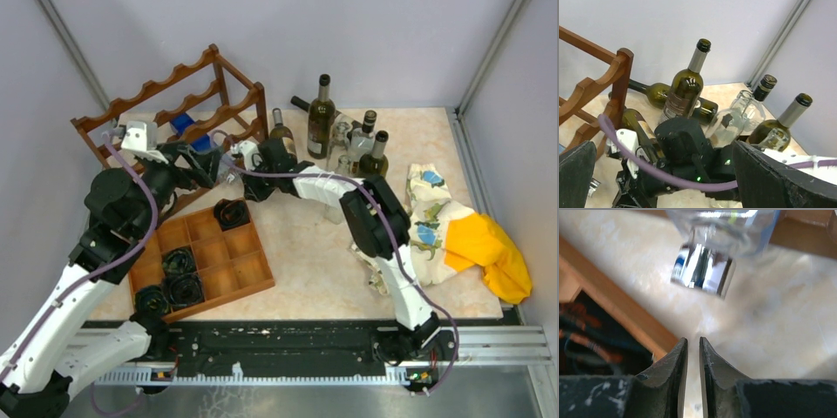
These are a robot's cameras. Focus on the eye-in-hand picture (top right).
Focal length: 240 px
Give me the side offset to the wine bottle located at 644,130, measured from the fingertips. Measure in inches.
Just about 1.7 inches to the left.
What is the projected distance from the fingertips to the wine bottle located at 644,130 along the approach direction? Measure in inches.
About 10.3 inches.
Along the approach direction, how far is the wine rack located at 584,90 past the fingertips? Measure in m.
Looks like 0.179 meters.
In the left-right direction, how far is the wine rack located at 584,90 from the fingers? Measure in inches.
Roughly 4.7 inches to the left for the wine rack located at 584,90.
